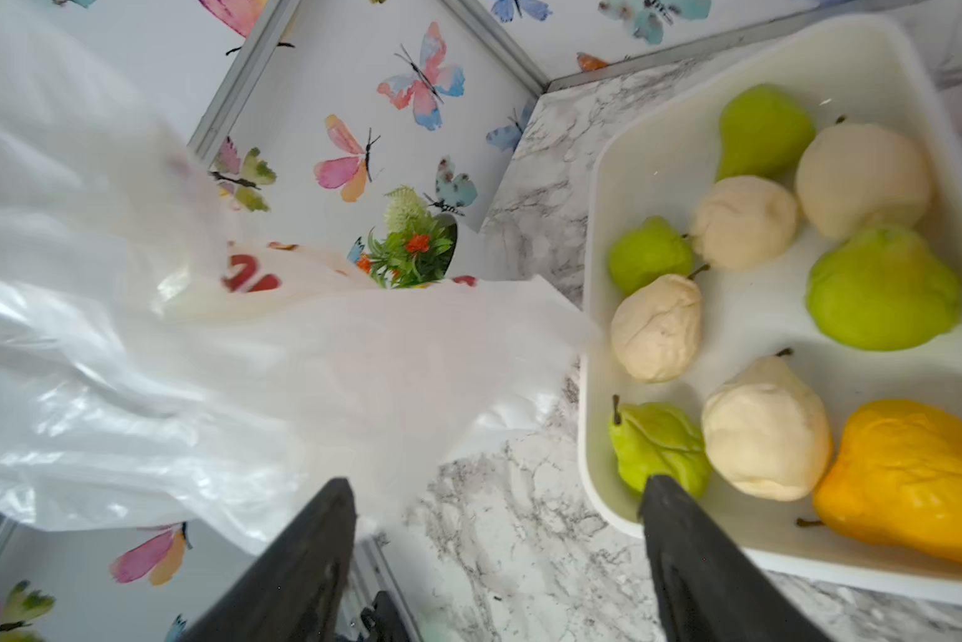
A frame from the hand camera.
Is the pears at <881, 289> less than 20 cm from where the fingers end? No
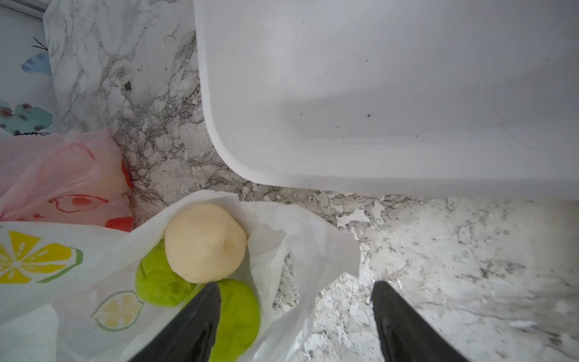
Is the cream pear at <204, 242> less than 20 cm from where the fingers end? Yes
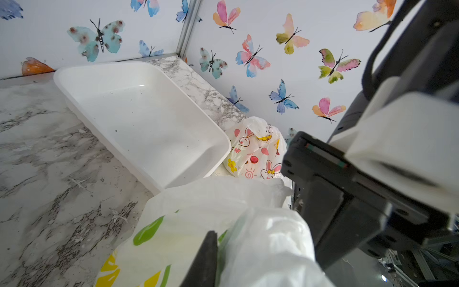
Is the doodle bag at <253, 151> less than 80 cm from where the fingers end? Yes
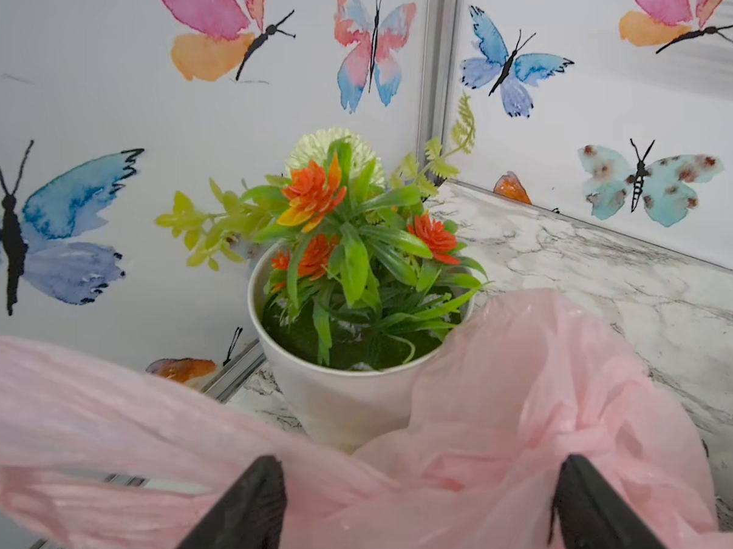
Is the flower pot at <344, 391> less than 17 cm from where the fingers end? Yes
